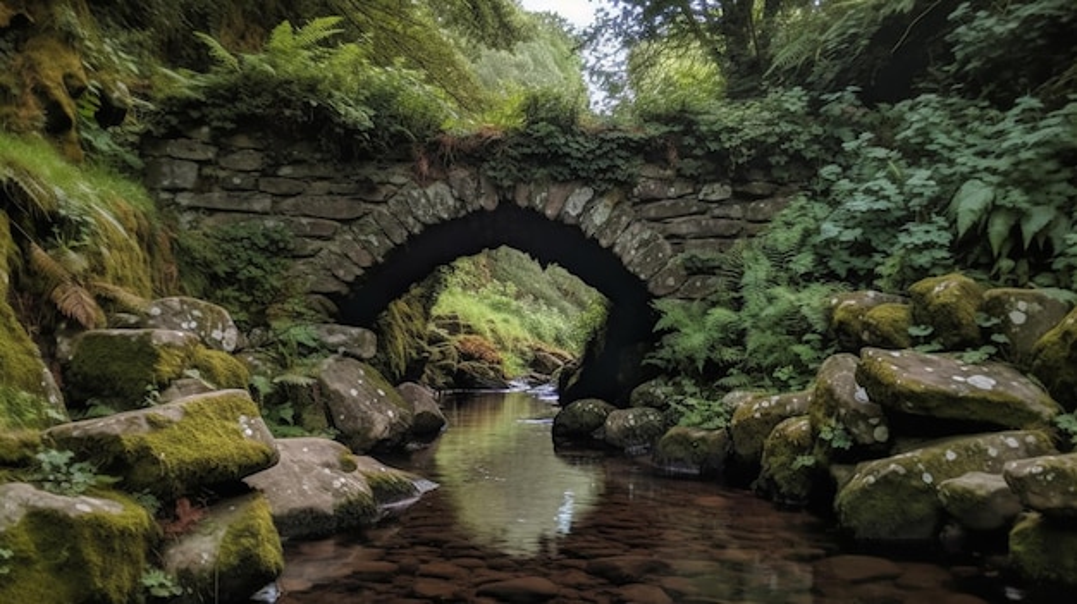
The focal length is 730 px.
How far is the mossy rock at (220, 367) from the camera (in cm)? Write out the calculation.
Edges: (190, 360), (249, 379)
Physical span ≈ 40.2 cm
Span in pixels = √((249 − 190)² + (379 − 360)²) = 62 px
Depth = focal length × physical span / span in pixels = 730 × 40.2 / 62 = 473.3 cm
